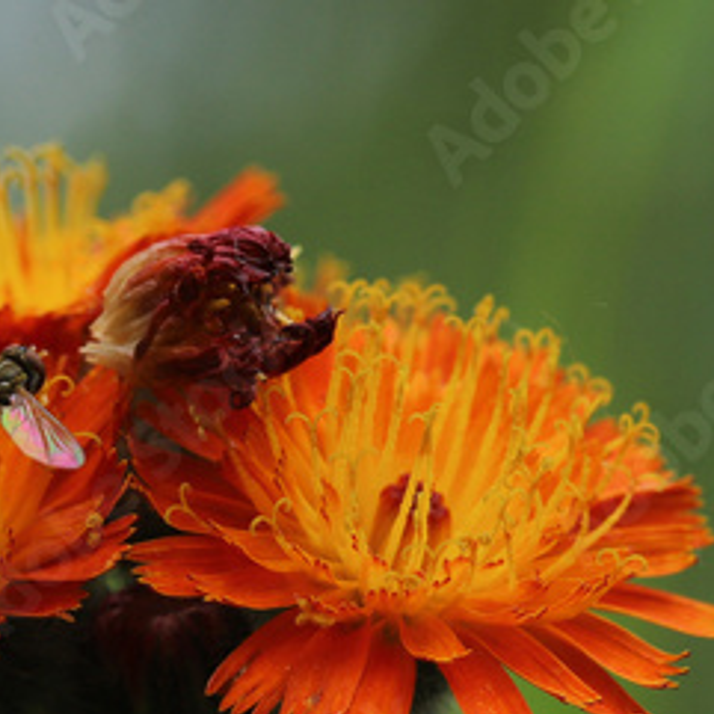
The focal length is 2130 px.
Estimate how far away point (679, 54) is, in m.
0.11
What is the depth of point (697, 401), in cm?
11.1
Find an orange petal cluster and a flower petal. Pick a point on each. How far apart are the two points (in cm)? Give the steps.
Orange petal cluster: pixel (428, 528), depth ≈ 7.5 cm
Flower petal: pixel (493, 703), depth ≈ 7.0 cm
Gap in the image plane ≈ 0.6 cm
Depth gap = 7.5 - 7.0 = 0.5 cm
Total distance = sqrt(gap in the image plane^2 + depth gap^2) = sqrt(0.6^2 + 0.5^2) = 0.8 cm
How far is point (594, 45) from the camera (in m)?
0.11
